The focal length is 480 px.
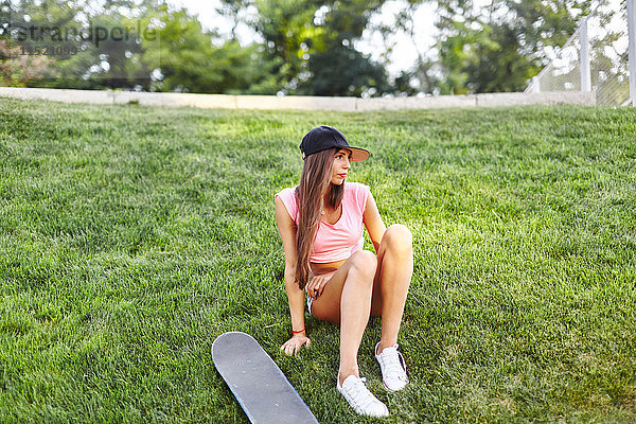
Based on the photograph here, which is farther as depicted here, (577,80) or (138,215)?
(577,80)

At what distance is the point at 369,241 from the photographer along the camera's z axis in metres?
3.53

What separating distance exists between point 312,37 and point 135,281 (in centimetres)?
1508

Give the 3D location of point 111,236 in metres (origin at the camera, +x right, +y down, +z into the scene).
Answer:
(-1.51, 0.18, 3.53)

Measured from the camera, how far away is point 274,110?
26.8 ft

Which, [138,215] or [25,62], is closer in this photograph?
[138,215]

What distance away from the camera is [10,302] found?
8.75 ft

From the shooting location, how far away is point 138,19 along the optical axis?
43.1 ft

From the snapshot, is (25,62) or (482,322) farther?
(25,62)

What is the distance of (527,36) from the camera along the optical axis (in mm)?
18219

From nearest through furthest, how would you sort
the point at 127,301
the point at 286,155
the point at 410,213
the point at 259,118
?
the point at 127,301 < the point at 410,213 < the point at 286,155 < the point at 259,118

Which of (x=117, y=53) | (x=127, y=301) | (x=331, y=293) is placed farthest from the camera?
(x=117, y=53)

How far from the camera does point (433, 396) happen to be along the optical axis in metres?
1.96

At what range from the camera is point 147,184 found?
439cm

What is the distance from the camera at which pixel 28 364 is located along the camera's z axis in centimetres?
220

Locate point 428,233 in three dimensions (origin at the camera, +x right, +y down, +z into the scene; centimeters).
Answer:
(79, 16, 343)

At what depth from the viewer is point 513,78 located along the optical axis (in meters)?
18.8

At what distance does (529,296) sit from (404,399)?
1022 millimetres

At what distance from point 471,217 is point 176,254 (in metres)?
2.17

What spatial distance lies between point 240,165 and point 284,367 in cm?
297

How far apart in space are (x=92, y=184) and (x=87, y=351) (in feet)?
7.71

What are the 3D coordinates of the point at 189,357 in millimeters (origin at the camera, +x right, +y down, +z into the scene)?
(-606, 686, 2264)

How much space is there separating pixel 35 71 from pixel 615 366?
27.7 ft
